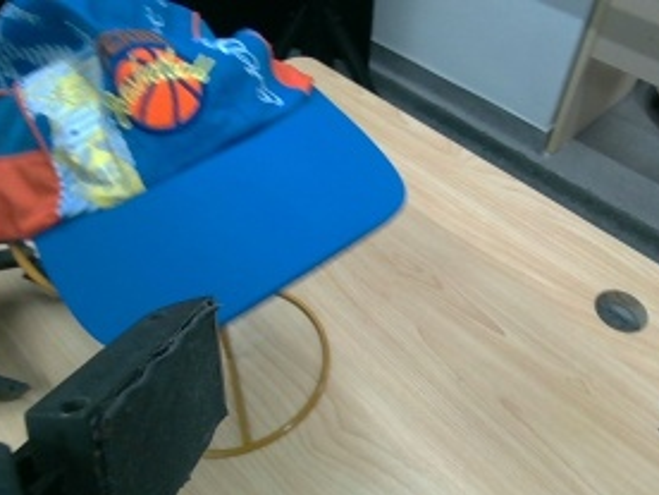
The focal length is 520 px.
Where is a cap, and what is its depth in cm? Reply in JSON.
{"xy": [168, 159], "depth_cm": 20.1}
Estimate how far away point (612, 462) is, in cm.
38.5
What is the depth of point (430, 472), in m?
0.369
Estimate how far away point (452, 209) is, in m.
0.551
